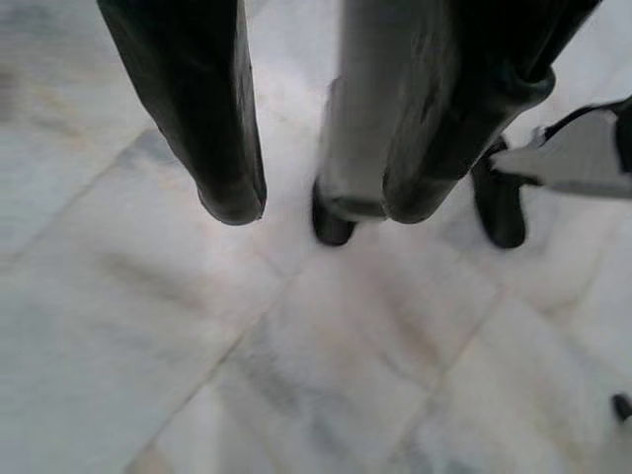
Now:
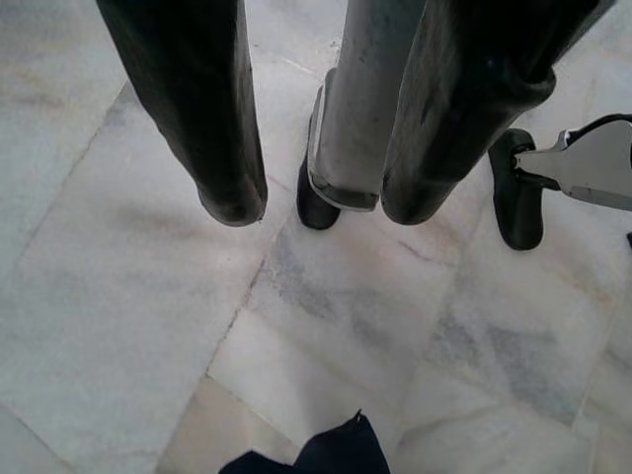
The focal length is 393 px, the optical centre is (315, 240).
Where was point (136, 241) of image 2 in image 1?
[116, 291]
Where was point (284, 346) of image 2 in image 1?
[238, 432]
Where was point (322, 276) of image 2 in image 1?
[293, 370]
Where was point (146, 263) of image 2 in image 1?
[120, 315]
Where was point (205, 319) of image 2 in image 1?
[165, 386]
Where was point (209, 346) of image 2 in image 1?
[162, 415]
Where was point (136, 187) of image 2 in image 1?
[130, 236]
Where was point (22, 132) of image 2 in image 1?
[30, 154]
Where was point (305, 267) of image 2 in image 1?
[279, 356]
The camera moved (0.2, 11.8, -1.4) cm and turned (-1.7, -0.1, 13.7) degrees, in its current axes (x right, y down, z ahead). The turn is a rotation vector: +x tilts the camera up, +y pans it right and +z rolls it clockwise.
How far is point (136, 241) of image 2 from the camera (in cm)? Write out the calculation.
Match in image 1: (116, 291)
Lens distortion: small
With the camera's turn undone = (116, 291) rotated by (1.7, 0.1, -13.7) degrees = (134, 325)
Shift in y = 325 − 241 = 84 px
Pixels from centre = 325 − 240 = 85 px
Depth = (focal length × move down − pixels from centre × move ahead) ÷ shift = (393 × 11.8 − 85 × (-1.4)) ÷ 84 = (4637.4 − (-119)) ÷ 84 = 4756.4 ÷ 84 = 56.6 cm
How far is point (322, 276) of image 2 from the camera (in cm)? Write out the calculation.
Match in image 1: (293, 370)
Lens distortion: small
With the camera's turn undone = (293, 370) rotated by (1.7, 0.1, -13.7) degrees = (324, 359)
Shift in y = 359 − 276 = 83 px
Pixels from centre = 359 − 240 = 119 px
Depth = (focal length × move down − pixels from centre × move ahead) ÷ shift = (393 × 11.8 − 119 × (-1.4)) ÷ 83 = (4637.4 − (-166.6)) ÷ 83 = 4804 ÷ 83 = 57.9 cm
